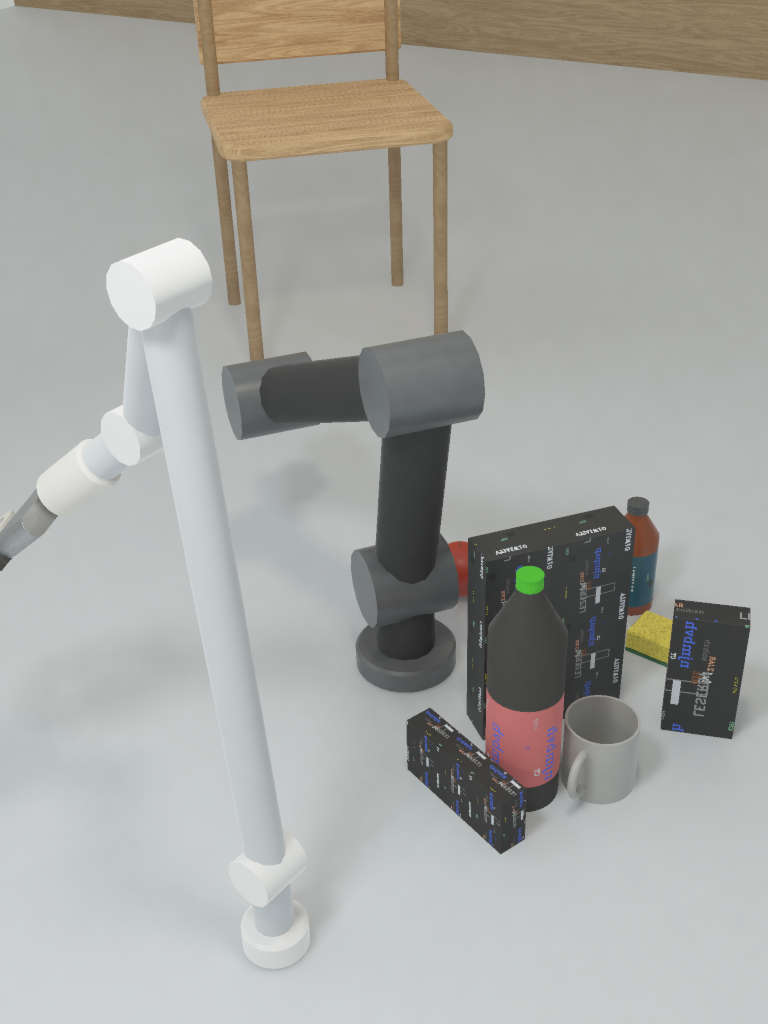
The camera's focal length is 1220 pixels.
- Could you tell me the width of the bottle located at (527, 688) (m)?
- 0.09m
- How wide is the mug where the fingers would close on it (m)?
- 0.09m
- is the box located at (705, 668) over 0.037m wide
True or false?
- true
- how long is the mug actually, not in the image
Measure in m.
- 0.13m
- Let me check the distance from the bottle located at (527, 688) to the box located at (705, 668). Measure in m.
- 0.27m
